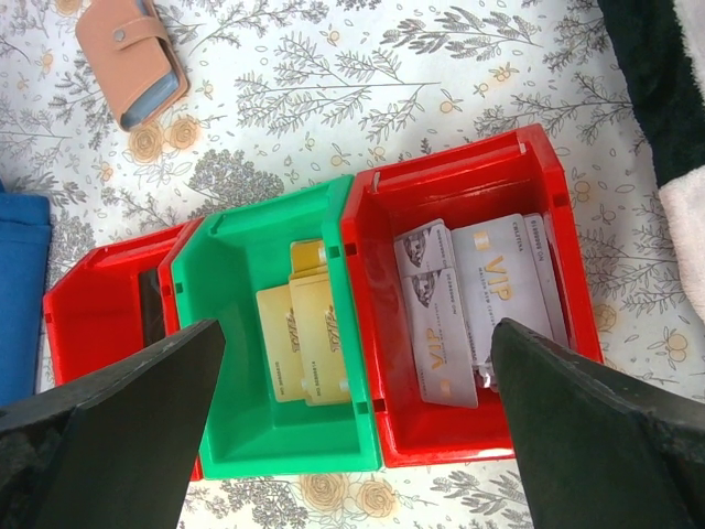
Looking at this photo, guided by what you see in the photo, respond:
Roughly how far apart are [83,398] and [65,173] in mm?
453

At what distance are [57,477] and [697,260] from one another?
26.0 cm

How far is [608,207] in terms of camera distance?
11.69 inches

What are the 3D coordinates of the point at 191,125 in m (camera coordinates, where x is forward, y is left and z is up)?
(0.410, 0.138, 0.119)

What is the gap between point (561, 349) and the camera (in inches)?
4.44

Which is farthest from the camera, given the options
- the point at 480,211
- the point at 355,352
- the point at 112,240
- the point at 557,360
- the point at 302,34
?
the point at 112,240

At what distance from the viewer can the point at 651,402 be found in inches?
3.16

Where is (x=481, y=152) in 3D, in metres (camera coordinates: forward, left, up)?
(0.296, -0.080, 0.069)

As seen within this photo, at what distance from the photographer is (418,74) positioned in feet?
1.125

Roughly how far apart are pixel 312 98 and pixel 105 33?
0.198 meters

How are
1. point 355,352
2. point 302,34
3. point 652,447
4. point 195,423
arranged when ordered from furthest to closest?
point 302,34, point 355,352, point 195,423, point 652,447

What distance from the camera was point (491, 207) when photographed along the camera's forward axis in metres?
0.313

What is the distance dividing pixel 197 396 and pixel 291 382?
23.2 centimetres

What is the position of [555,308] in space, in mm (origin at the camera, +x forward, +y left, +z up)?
(282, -121, -26)

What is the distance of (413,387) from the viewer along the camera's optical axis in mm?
300

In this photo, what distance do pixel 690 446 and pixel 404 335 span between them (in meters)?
0.249

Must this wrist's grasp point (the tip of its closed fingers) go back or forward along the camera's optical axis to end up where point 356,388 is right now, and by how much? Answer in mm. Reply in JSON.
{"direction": "forward", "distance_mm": 117}

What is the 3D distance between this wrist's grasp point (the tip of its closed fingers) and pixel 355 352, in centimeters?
12.2

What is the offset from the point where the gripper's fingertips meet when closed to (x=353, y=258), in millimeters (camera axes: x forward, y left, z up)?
(122, 0, 23)

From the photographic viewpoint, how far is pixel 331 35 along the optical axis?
36.8cm

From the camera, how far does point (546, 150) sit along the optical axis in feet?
0.831

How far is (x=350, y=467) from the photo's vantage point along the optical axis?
0.266 meters

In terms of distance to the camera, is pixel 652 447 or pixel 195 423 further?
pixel 195 423

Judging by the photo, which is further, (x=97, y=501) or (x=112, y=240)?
(x=112, y=240)

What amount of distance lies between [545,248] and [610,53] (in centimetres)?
13.5

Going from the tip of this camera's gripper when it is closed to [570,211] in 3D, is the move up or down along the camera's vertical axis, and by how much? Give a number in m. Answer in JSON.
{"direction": "up", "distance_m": 0.046}

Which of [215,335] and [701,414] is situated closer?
[701,414]
